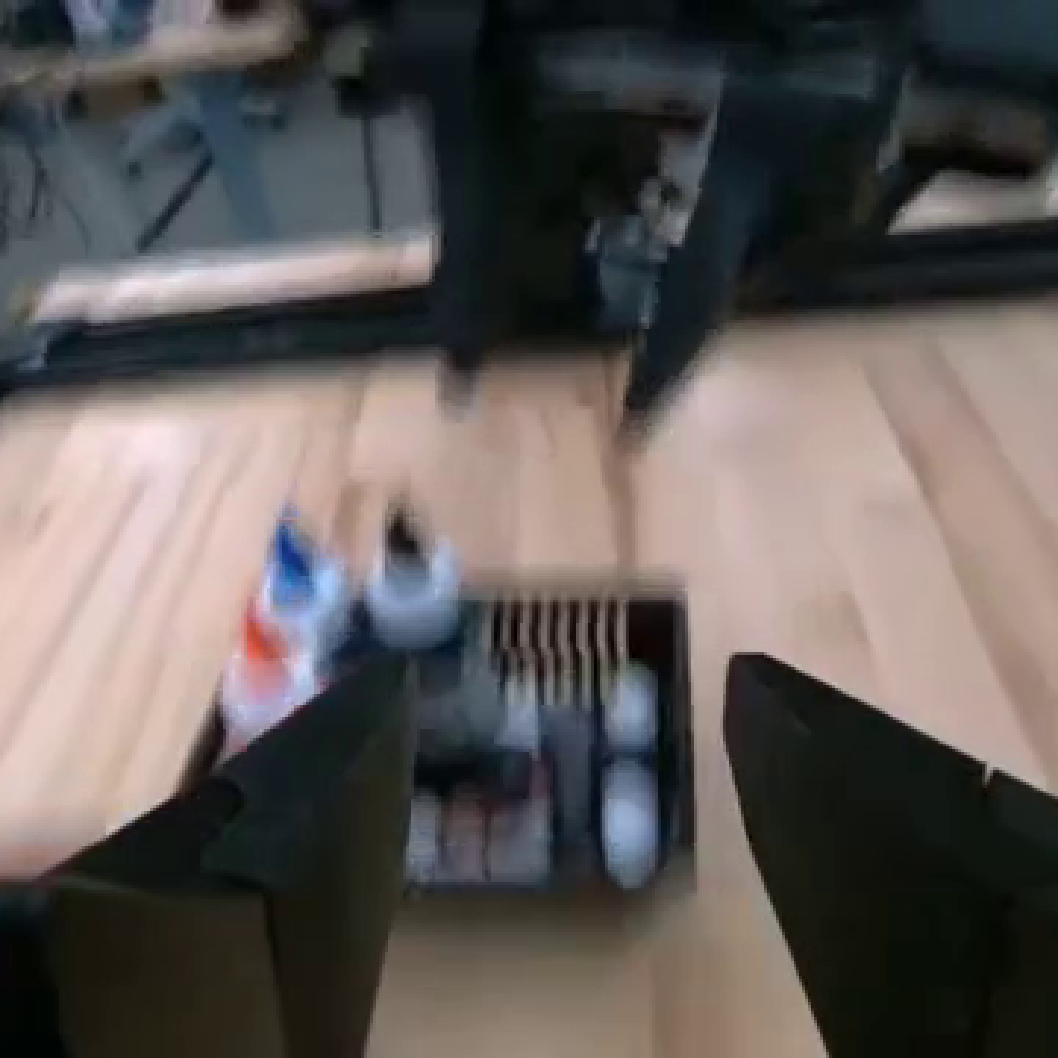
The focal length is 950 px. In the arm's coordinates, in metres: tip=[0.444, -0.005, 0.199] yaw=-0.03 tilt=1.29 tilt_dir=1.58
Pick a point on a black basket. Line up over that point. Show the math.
Black basket: pixel (542, 601)
Going straight down, the gripper lands: below the picture
Gap right in the picture ≈ -0.012 m
Gap up in the picture ≈ 0.185 m
Picture right, in the arm's axes = (cos(yaw), sin(yaw)) = (cos(-0.03), sin(-0.03)) = (1.000, -0.030)
Picture up, in the arm's axes = (-sin(yaw), cos(yaw)) = (0.030, 1.000)
Move = gap right × picture right + gap up × picture up = -0.012 × (1.000, -0.030) + 0.185 × (0.030, 1.000) = (-0.006, 0.185) m
New position = tip + move = (0.444, -0.005) + (-0.006, 0.185) = (0.438, 0.180) m
Distance to move = √((-0.006)² + 0.185²) = 0.185 m
Lined up already (within 0.02 m)? 0.185 ≥ 0.02, so no
